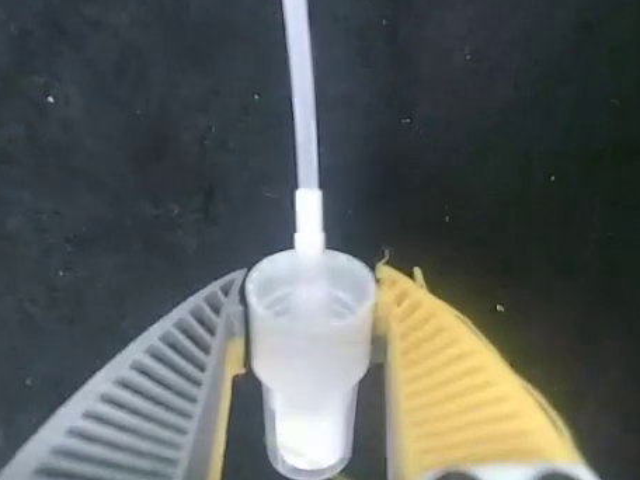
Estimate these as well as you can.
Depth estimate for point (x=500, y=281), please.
148 mm
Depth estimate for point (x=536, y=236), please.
142 mm
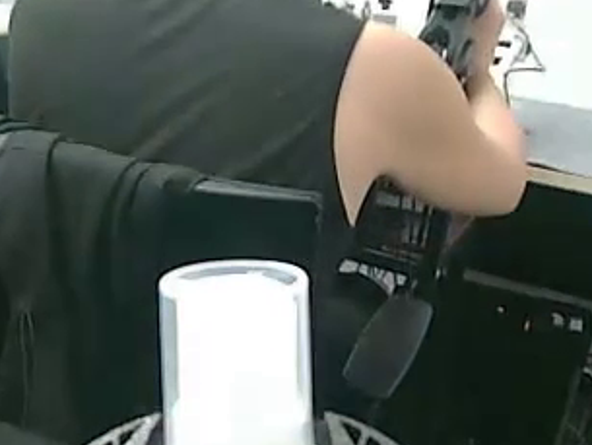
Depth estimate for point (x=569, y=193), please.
1582 mm
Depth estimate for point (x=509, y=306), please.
1650 mm
